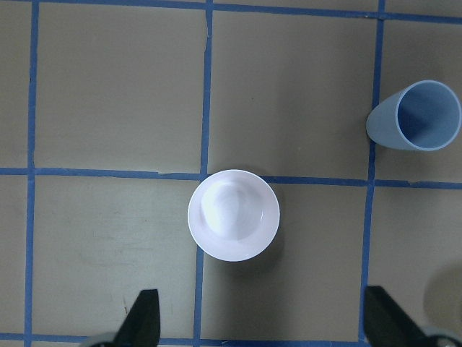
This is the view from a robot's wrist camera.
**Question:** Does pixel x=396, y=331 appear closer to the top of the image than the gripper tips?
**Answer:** no

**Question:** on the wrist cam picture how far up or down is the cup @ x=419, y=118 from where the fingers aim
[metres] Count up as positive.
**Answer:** +0.10

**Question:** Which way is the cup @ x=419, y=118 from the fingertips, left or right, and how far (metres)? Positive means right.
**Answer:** +0.23

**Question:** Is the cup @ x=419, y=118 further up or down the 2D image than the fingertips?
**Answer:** up

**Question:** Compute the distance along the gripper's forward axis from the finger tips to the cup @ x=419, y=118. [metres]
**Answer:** 0.29

